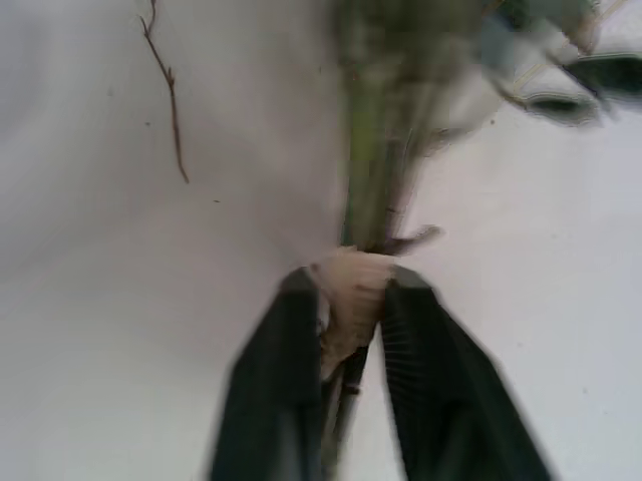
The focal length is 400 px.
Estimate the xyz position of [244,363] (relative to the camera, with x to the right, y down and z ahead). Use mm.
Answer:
(-13, 23, 75)

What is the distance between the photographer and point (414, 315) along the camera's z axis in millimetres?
79

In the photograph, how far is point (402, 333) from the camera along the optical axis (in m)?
0.08

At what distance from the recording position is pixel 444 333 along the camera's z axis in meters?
0.08

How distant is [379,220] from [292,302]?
2.7 centimetres

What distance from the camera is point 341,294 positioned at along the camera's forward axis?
84mm

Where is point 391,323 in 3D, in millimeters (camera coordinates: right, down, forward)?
(16, 18, 83)

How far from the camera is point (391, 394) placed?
82mm

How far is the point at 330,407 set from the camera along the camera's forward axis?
9.9 cm

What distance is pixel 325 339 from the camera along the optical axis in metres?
0.09

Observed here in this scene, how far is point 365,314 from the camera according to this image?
8.6cm

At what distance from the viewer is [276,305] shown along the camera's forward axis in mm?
86

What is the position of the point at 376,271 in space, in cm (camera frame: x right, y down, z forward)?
(1.3, 0.7, 8.4)

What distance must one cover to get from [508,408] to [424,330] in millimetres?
19
